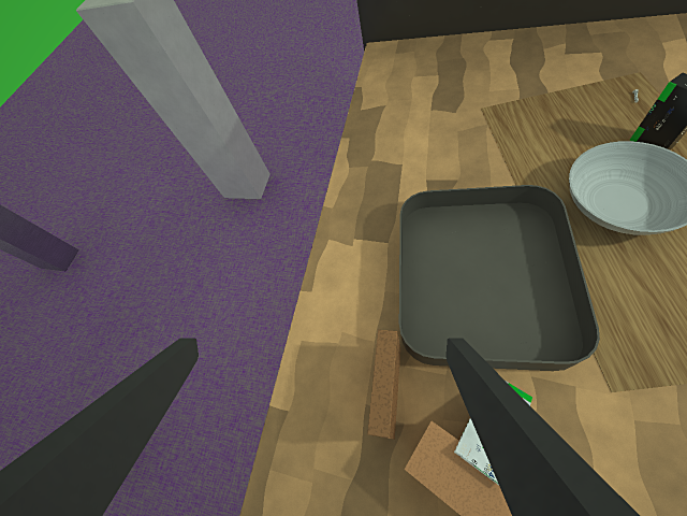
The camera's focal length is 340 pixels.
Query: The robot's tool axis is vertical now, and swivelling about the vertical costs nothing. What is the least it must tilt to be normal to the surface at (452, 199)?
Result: 90°.
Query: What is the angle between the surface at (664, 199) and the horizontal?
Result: 34°.
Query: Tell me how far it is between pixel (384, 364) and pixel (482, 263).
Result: 25.5 centimeters.
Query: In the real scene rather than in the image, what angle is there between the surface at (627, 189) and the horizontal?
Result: 2°.
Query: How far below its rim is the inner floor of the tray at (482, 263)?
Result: 4.5 centimeters.
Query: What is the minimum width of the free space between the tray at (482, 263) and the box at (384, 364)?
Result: 0.6 centimeters.
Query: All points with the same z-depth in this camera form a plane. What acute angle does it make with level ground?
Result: 31°.
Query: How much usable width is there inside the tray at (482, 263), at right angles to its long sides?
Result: 25.1 centimeters.
